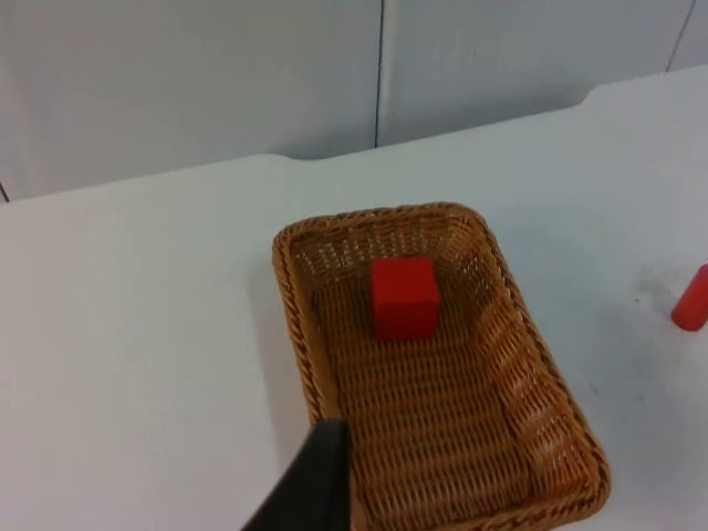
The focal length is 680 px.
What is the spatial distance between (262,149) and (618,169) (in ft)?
1.310

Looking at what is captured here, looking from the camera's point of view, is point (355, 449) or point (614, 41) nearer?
point (355, 449)

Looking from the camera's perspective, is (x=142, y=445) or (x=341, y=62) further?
(x=341, y=62)

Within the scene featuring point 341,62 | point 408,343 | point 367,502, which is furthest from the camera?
point 341,62

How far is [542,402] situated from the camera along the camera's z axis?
508mm

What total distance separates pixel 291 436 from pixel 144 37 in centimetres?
38.6

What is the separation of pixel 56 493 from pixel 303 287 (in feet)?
0.807

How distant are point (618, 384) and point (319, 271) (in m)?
0.275

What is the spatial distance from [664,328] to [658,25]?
0.423m

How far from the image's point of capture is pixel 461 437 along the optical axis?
52.2cm

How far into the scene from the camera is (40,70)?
0.620 meters

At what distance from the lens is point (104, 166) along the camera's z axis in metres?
0.719

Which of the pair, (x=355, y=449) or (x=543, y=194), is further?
(x=543, y=194)

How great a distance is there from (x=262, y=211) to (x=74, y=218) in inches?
7.46

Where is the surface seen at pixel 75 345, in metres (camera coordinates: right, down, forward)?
(-0.244, 0.059, 0.590)

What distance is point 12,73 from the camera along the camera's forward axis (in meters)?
0.614

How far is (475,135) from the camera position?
31.48 inches

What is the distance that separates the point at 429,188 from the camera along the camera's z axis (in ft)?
2.412

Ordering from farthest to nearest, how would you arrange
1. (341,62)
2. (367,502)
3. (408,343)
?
(341,62)
(408,343)
(367,502)

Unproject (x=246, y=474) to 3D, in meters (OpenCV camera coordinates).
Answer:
(-0.085, 0.148, 0.514)

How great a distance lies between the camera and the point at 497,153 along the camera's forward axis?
2.553 ft

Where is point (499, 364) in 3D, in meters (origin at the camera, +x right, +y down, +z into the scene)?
(0.115, 0.071, 0.555)

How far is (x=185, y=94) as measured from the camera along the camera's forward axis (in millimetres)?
687
